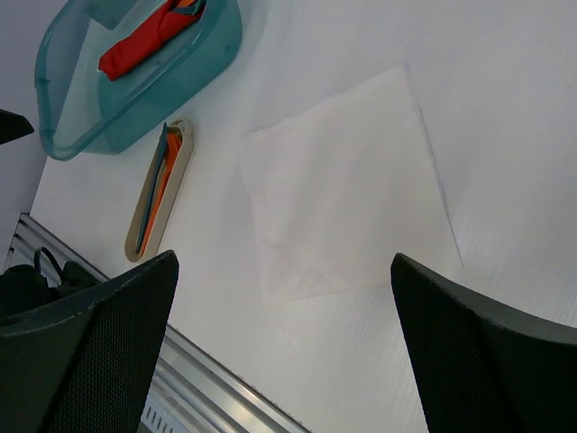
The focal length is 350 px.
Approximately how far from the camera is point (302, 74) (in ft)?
1.288

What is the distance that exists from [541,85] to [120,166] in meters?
0.537

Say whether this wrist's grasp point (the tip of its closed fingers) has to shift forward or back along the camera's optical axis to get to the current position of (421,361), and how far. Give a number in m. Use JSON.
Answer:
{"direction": "back", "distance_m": 0.034}

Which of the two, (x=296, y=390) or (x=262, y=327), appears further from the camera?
(x=262, y=327)

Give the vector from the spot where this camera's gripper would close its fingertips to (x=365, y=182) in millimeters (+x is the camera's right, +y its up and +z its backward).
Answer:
(76, 50, -191)

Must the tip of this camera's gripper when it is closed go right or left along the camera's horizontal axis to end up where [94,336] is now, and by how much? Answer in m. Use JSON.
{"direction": "left", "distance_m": 0.045}

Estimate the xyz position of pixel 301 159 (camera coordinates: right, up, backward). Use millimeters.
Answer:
(13, 61, -380)

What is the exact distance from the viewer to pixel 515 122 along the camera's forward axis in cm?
28.2

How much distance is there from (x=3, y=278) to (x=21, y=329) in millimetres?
461

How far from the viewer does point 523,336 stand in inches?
2.62

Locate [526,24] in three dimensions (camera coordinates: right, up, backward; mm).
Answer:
(195, 157, -287)

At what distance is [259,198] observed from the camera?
0.403 metres

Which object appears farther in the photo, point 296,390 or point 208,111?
point 208,111

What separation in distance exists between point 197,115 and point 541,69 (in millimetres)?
377

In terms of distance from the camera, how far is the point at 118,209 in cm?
53.6

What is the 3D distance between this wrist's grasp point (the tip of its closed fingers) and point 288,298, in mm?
229

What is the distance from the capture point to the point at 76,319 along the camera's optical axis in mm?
79

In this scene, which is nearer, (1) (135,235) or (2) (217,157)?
(2) (217,157)

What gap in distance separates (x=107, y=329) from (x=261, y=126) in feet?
1.141

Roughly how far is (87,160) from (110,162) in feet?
0.232

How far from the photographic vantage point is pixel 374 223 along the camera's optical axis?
33.1cm

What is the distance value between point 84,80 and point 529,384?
706 millimetres

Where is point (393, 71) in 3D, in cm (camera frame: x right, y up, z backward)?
(10.0, 14.0, -33.9)

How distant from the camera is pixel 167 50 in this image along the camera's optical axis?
0.522 metres

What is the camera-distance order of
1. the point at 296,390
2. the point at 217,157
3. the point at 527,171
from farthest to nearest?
1. the point at 217,157
2. the point at 296,390
3. the point at 527,171

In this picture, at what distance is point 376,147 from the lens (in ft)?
1.112

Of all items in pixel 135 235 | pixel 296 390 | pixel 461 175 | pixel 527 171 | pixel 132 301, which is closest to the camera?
pixel 132 301
